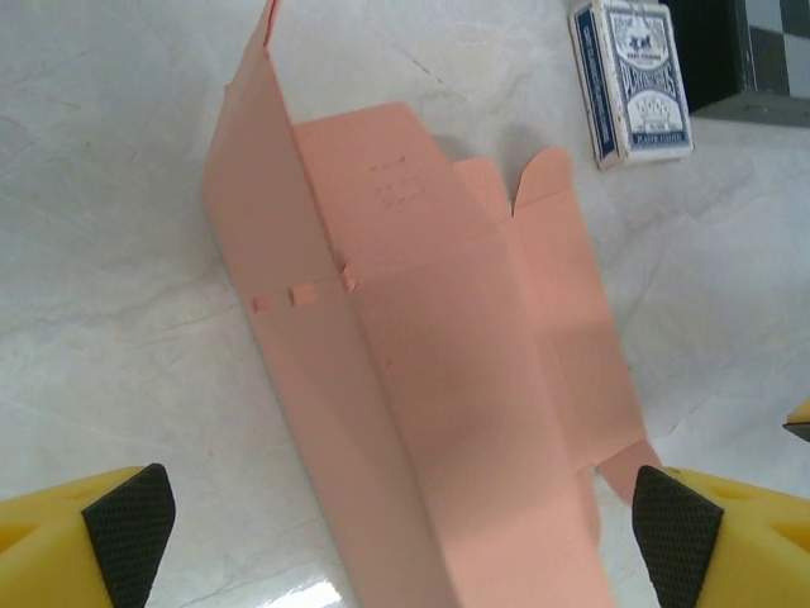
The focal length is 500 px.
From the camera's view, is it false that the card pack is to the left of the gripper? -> yes
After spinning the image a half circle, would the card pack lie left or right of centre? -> left
